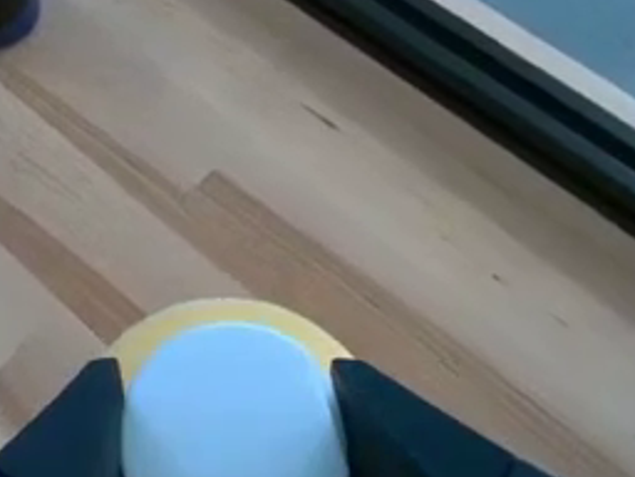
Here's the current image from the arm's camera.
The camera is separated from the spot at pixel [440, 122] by 12 in.
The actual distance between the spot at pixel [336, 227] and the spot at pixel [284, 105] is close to 2 in.
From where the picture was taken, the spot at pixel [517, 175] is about 12 in away.
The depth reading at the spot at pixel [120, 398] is 3 in.
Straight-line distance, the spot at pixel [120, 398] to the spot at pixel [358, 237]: 8 in.
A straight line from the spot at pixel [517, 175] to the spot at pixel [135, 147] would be 5 in long.
